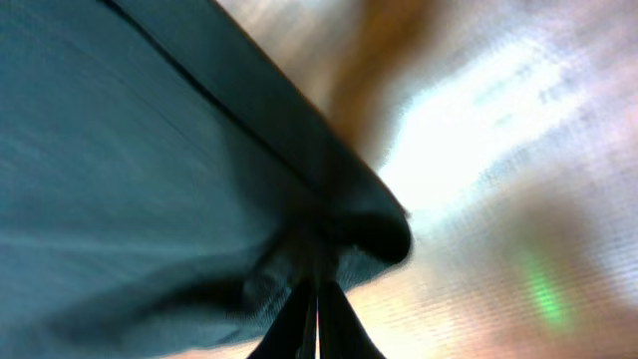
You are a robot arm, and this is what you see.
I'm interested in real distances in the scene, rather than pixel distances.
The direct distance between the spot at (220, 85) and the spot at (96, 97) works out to 0.031 m.
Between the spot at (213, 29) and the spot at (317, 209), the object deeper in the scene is the spot at (317, 209).
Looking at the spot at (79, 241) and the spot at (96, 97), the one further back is the spot at (79, 241).
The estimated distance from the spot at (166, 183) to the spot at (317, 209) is 0.043 m.
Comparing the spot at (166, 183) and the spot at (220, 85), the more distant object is the spot at (166, 183).
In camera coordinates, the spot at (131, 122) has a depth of 0.079 m.
